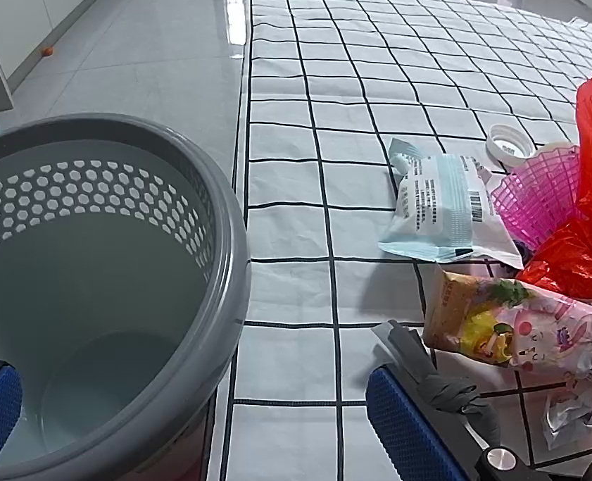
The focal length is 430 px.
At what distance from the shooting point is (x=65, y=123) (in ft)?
0.886

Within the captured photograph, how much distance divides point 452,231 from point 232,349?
0.390 feet

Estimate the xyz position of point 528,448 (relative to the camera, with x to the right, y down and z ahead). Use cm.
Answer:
(11.5, 9.3, 16.4)

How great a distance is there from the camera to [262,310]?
8.07 inches

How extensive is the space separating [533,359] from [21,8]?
1.643m

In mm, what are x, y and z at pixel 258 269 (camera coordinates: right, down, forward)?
(-19, 15, 221)

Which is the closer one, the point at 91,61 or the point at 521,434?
the point at 521,434

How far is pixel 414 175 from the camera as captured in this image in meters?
0.231

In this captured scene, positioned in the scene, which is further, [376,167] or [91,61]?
[91,61]

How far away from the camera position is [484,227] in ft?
0.663

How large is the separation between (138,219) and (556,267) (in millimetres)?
290

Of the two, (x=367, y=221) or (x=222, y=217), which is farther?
(x=367, y=221)

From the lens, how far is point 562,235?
0.594 ft

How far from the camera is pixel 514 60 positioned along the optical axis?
42.4 centimetres

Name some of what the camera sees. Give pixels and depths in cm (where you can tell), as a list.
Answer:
- grey basket (54,280): 35.1 cm
- pink mesh cup (540,196)
- pale blue packet (441,210): 21.2 cm

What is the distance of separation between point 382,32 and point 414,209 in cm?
30.6

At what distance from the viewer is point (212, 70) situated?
1282 millimetres

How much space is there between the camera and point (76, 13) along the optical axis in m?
1.588
